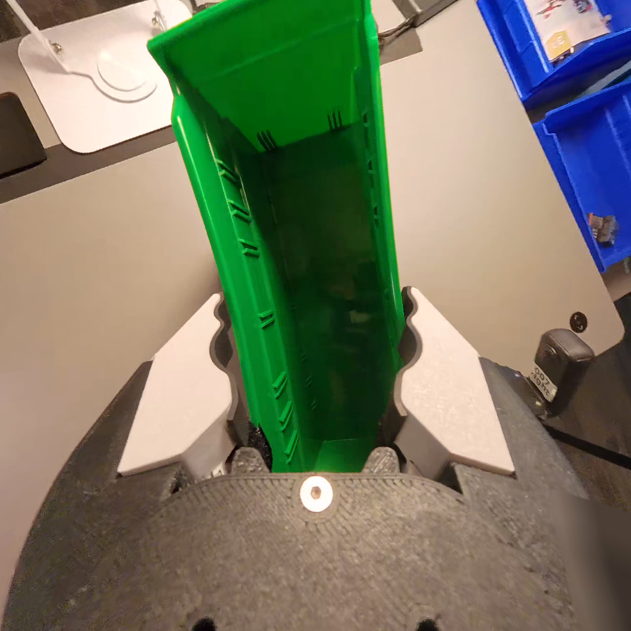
So how much further back is the green bin @ [293, 211] than the surface at [209, 194], then? Answer in a sentence. The extra depth of the green bin @ [293, 211] over the surface at [209, 194] is 80 millimeters.
The table @ [102, 273] — depth? Use a full sentence. The distance from the camera to the table @ [102, 273] comes out to 348 millimeters.
Which would the camera see as farther away: the surface at [335, 207] or the surface at [207, 265]? Answer in a sentence. Of the surface at [335, 207] and the surface at [207, 265], the camera is farther from the surface at [207, 265].
How distant is the table @ [102, 273] from the surface at [445, 119]? Tell me briefly. Straight-line distance, the surface at [445, 119] to the table @ [102, 273]: 554 millimeters.
How distant is the surface at [456, 570] from the green bin @ [293, 211]? Answer in a sentence. The vector from the green bin @ [293, 211] to the surface at [456, 570] has a length of 220 millimeters.
Find the difference in distance from the camera, the surface at [445, 119] versus the surface at [177, 350]. Answer in a sentence. The additional distance from the camera to the surface at [445, 119], beyond the surface at [177, 350], is 330 millimeters.
